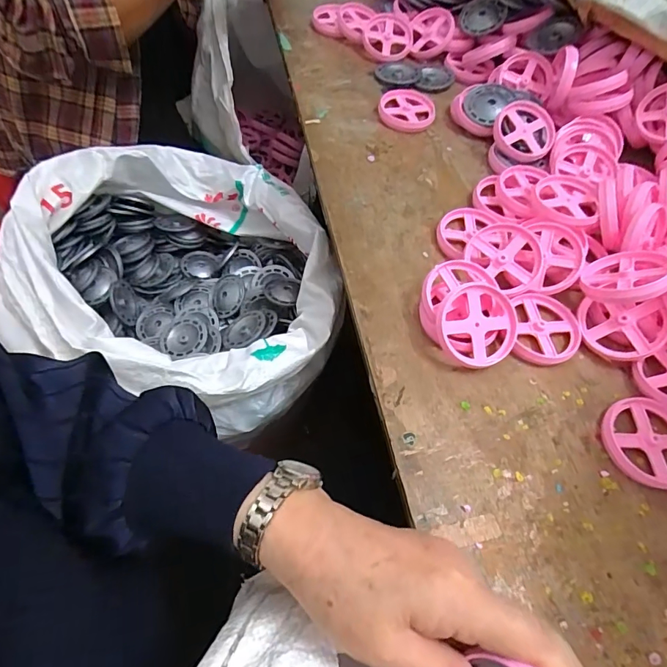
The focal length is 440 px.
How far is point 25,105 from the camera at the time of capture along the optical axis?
627 mm

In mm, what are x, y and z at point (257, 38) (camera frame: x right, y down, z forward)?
(-143, -558, 841)

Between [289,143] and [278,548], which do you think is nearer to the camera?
[278,548]

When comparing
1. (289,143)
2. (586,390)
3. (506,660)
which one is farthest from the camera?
(289,143)

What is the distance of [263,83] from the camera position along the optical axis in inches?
35.05

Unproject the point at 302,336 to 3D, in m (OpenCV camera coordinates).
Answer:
(-0.031, 0.003, 0.442)

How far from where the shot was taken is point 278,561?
0.217 m

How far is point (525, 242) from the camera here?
0.382 meters

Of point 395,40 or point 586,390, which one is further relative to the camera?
point 395,40

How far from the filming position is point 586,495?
304 millimetres

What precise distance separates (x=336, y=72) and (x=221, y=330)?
35.4cm

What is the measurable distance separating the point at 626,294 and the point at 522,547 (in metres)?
0.204

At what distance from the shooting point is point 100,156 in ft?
1.818

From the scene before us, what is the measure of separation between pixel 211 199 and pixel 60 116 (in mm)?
260

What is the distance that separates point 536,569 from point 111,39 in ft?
2.216

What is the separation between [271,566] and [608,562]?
0.711ft

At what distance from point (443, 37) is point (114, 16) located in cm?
40.0

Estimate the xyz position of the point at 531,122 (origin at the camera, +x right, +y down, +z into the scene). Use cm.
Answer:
(21.1, -22.6, 47.6)

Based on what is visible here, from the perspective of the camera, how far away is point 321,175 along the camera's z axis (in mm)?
456

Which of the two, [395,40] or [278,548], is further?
[395,40]

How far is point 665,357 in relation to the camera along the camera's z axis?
0.356 metres

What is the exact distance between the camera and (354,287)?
1.253 feet

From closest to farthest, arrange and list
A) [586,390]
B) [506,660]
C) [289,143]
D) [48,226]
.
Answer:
[506,660], [586,390], [48,226], [289,143]
